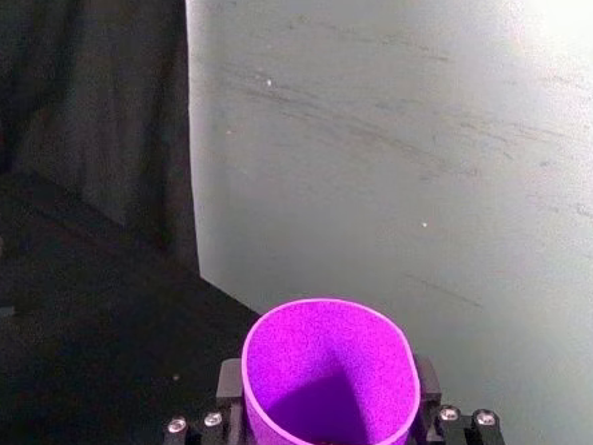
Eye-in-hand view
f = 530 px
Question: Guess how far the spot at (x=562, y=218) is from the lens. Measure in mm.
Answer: 658 millimeters.

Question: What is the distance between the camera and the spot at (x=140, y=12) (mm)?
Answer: 873 millimeters.

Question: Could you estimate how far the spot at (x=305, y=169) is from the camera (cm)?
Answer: 89.2 centimeters.

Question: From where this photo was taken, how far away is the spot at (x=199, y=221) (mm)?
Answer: 1124 millimeters.

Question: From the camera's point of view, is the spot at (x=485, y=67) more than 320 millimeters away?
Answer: Yes.

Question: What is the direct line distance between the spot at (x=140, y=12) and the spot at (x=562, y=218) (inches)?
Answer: 28.7 inches.

